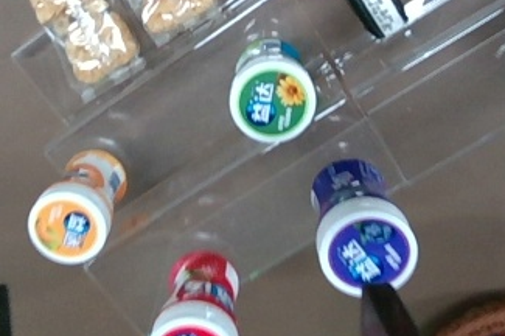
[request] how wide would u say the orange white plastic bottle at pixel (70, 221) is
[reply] 48 mm.
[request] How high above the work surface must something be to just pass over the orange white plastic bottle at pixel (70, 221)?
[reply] 172 mm.
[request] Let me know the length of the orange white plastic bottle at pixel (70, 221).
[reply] 95 mm.
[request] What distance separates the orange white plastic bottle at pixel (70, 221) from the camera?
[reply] 407 mm.
